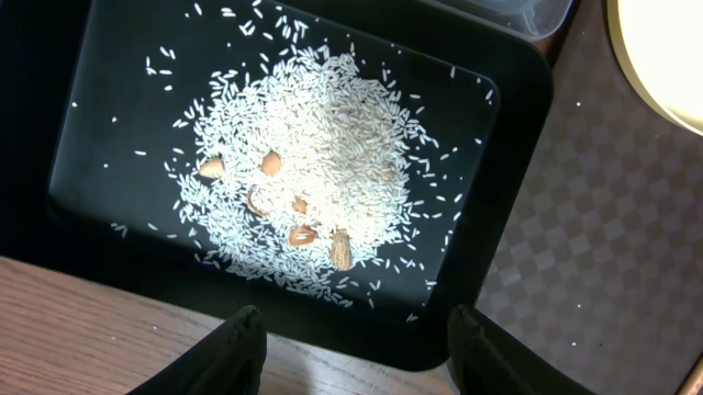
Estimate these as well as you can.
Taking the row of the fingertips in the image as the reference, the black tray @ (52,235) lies above it.
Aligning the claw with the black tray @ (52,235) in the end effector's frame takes 18 centimetres to the left and 4 centimetres down.
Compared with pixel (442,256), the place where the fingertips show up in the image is lower.
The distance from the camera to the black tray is 21 centimetres.
